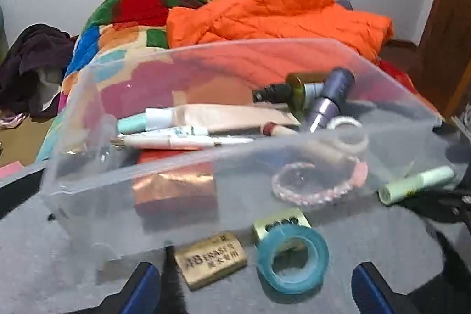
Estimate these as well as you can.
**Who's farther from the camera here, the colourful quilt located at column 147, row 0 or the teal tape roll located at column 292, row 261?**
colourful quilt

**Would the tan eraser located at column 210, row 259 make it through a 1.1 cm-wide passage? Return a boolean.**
False

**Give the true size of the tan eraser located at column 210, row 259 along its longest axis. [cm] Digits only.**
4

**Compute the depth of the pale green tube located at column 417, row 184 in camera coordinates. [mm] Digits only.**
211

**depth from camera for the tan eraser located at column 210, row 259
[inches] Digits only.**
6

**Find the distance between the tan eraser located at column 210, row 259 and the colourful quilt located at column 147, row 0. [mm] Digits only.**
760

